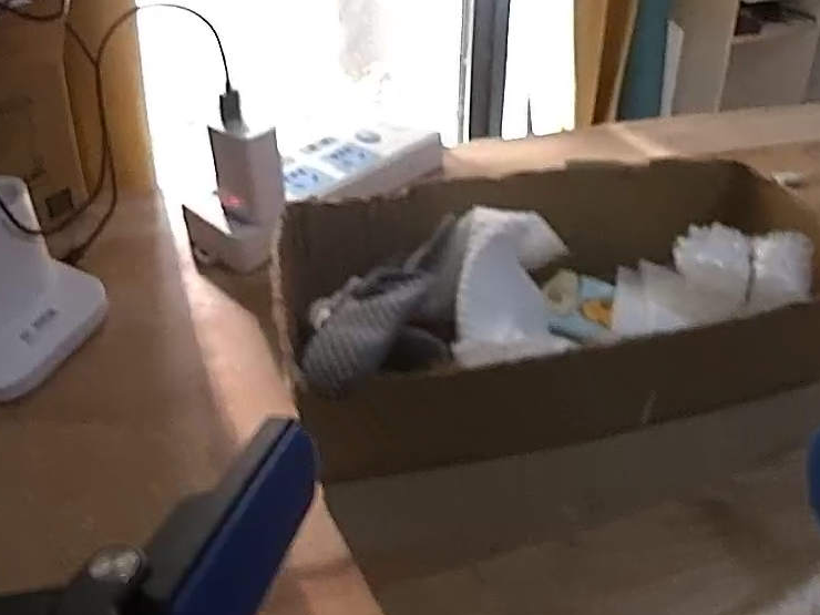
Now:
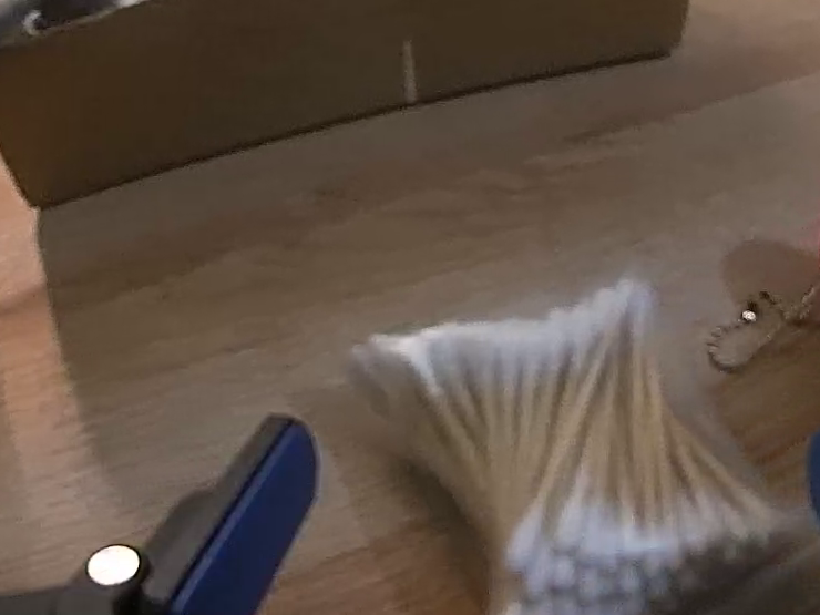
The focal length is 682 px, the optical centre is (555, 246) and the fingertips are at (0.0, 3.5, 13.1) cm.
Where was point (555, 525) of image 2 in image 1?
out of view
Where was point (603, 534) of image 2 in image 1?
out of view
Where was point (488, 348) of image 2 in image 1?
out of view
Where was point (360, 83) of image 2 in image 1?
[612, 415]
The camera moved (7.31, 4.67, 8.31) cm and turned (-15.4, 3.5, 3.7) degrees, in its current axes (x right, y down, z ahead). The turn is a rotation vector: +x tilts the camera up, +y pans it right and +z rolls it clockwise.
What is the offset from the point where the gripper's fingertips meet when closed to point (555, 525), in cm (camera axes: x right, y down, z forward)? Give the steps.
In image 1: out of view, so can't triangulate
Estimated depth ~ 11.2 cm
Right of the camera ~ 0.0 cm
Down from the camera ~ 4.9 cm
From the fingertips = (right, down, depth) - fingertips = (0.0, 4.9, 11.2) - (0.0, 3.5, 13.1) = (0.0, 1.4, -1.9) cm
Between the fingers? yes
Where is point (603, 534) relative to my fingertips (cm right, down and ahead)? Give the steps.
In image 1: out of view, so can't triangulate
Estimated depth ~ 11.3 cm
Right of the camera ~ 0.9 cm
Down from the camera ~ 5.1 cm
From the fingertips = (right, down, depth) - fingertips = (0.9, 5.1, 11.3) - (0.0, 3.5, 13.1) = (0.9, 1.6, -1.8) cm
Between the fingers? maybe
